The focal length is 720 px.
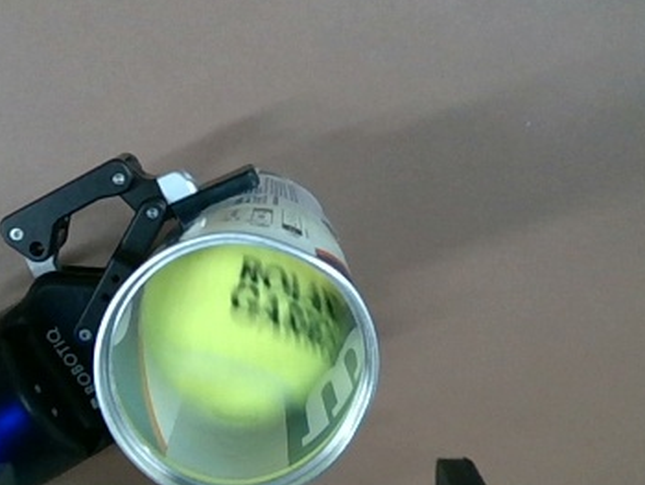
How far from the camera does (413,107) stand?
0.378 metres

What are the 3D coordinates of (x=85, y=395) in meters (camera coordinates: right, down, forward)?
(-0.085, 0.055, 0.252)

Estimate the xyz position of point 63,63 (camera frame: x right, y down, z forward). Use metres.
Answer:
(-0.133, -0.092, 0.355)

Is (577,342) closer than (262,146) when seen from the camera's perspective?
No

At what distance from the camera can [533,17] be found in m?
0.371

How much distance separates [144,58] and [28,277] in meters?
0.135

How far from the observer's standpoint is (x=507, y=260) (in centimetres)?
40.6

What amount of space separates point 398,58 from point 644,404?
25.3cm

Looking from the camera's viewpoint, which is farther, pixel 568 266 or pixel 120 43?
pixel 568 266

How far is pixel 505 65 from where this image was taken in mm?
377

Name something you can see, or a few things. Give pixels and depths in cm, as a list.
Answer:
- upright can (240, 358): 21.4 cm

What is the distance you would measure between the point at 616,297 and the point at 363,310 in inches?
10.51

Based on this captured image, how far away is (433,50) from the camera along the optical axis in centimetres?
37.1

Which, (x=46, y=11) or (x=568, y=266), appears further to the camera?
(x=568, y=266)

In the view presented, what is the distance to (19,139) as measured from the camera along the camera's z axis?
362mm

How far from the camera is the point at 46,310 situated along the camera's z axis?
25.4cm

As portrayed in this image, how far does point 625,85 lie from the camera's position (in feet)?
1.264

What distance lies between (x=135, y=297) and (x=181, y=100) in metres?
0.194
